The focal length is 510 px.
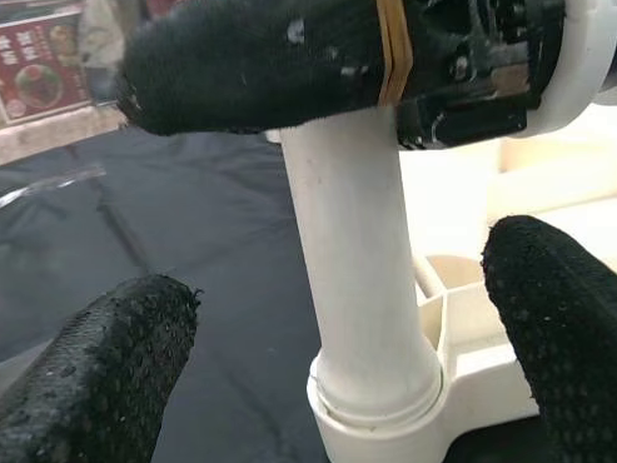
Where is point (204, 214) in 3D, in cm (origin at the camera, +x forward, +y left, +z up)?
(46.9, 9.4, 1.5)

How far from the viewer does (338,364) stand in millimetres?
192

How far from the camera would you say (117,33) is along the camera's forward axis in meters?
1.090

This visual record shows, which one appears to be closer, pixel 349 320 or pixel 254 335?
pixel 349 320

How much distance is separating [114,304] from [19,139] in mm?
1094

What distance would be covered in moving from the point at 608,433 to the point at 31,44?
116.5 cm

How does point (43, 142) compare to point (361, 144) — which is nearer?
point (361, 144)

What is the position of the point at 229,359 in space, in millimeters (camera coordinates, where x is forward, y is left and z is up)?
(293, 45, -73)

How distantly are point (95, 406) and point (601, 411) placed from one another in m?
0.064

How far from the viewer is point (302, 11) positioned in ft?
0.322

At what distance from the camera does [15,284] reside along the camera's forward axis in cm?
41.5

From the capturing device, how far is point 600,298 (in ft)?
0.227

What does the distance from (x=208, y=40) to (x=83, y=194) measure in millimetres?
523

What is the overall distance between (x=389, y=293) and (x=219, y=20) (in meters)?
0.109

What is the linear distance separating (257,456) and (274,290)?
0.130 metres

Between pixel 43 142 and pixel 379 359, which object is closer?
pixel 379 359

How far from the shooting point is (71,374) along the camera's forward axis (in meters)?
0.063

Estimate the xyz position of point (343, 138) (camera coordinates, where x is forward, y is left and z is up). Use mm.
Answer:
(149, -10, 27)

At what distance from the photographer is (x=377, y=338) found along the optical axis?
0.181 meters

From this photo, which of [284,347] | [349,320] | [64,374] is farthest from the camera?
[284,347]

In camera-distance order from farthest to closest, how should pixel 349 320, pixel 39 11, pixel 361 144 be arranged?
1. pixel 39 11
2. pixel 349 320
3. pixel 361 144

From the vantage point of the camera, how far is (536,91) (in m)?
0.131

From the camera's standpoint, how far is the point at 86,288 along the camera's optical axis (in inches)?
15.31
